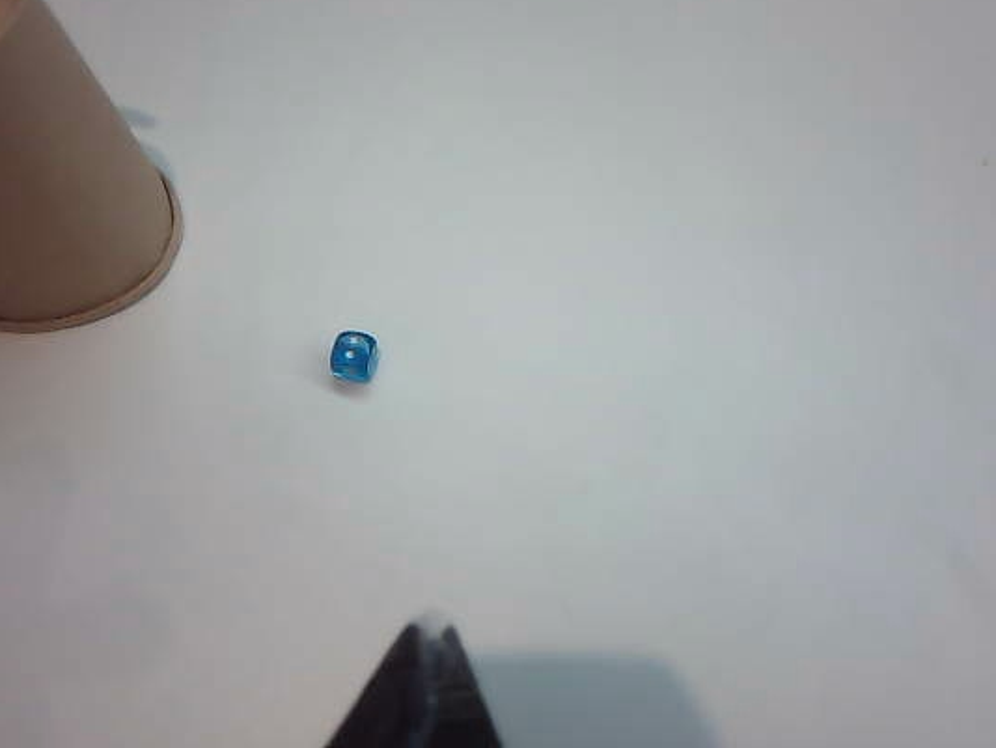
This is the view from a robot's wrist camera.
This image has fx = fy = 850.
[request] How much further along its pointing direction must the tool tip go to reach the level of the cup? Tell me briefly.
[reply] 13.6 centimeters forward.
